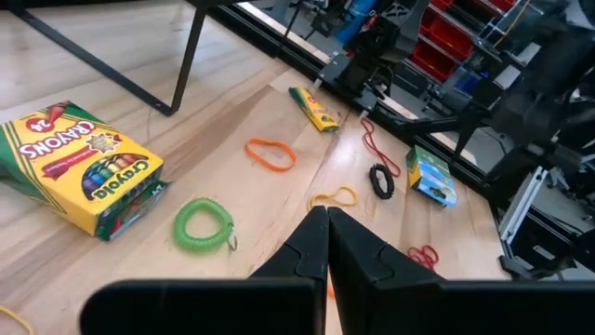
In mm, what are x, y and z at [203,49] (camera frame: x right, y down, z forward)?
(-152, -189, 471)

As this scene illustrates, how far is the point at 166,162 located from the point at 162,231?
0.077 metres

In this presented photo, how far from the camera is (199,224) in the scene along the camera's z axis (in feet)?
0.854

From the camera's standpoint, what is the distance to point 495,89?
3382 millimetres

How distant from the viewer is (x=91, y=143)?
0.234m

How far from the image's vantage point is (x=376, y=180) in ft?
1.420

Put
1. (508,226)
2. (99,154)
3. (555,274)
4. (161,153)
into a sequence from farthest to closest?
1. (555,274)
2. (508,226)
3. (161,153)
4. (99,154)

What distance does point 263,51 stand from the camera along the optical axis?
1.885ft

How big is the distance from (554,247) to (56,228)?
0.795m

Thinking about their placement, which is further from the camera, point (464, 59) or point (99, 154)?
point (464, 59)

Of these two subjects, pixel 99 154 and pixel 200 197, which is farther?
pixel 200 197

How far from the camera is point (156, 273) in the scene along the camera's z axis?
0.714 feet

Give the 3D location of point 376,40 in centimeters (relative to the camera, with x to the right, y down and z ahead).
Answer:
(12.9, -22.0, 50.7)

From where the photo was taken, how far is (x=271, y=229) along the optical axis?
29.5 cm

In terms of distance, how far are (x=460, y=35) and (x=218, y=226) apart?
13.331 ft

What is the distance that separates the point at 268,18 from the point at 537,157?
0.580 m

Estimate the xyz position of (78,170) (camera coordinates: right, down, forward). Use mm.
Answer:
(-159, 0, 214)

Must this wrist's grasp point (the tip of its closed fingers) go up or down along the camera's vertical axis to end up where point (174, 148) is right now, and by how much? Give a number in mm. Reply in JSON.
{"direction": "up", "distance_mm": 41}

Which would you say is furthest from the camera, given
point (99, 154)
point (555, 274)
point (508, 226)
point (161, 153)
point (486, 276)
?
point (555, 274)

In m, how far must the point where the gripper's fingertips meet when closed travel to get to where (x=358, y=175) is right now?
0.334

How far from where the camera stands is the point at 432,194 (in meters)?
0.471

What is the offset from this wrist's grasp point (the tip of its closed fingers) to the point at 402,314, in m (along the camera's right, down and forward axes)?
(0.005, 0.002, -0.065)

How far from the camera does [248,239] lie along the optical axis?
0.274 meters

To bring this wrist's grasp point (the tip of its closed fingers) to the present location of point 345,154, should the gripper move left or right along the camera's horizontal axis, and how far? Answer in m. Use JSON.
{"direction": "right", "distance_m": 0.058}

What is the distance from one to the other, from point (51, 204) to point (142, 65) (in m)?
0.230

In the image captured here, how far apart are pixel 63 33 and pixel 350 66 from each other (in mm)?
428
